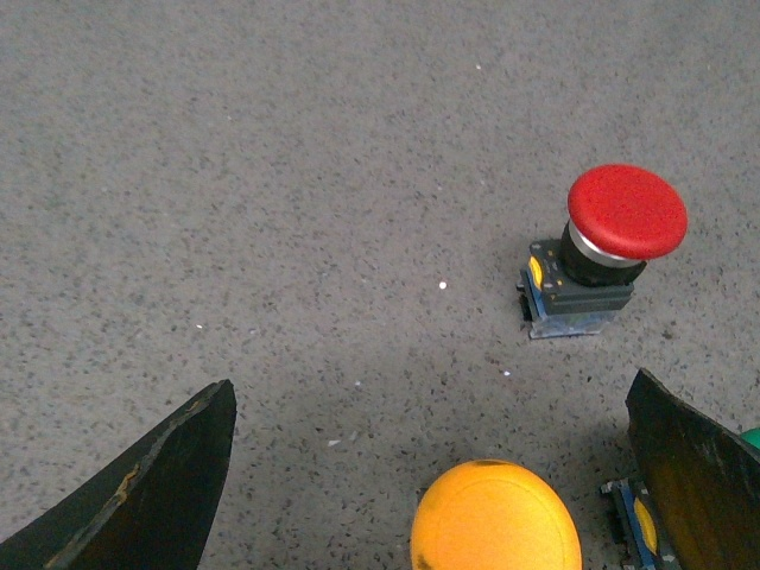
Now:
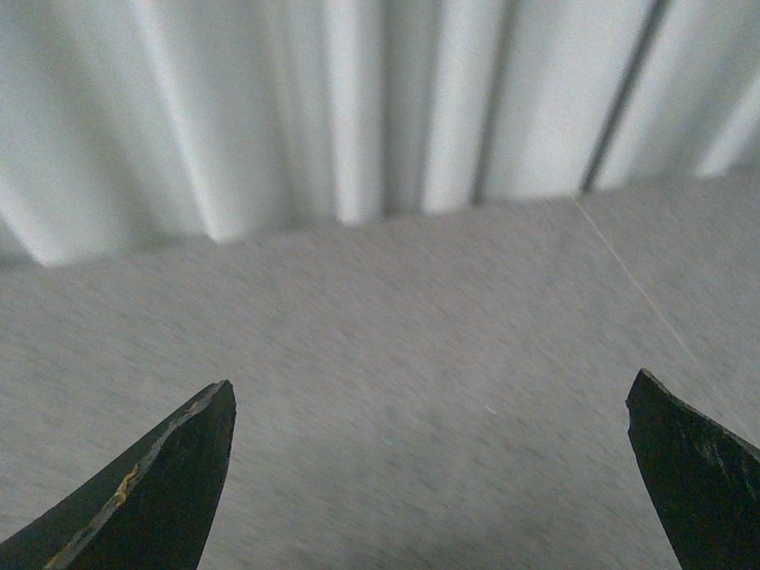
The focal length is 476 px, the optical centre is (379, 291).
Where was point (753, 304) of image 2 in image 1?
out of view
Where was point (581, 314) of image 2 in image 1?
out of view
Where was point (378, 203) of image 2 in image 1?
out of view
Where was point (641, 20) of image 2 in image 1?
out of view
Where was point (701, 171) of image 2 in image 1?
out of view
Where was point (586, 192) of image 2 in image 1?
out of view
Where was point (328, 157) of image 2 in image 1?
out of view
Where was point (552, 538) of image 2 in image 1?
out of view
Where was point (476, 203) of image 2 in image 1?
out of view
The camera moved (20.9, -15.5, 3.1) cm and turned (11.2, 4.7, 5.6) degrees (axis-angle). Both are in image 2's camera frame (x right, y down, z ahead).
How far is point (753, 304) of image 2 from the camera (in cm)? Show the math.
Match in image 1: out of view, so can't triangulate
Estimated depth ≈ 37.1 cm
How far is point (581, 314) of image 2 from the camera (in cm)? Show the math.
Match in image 1: out of view, so can't triangulate
Estimated depth ≈ 36.3 cm
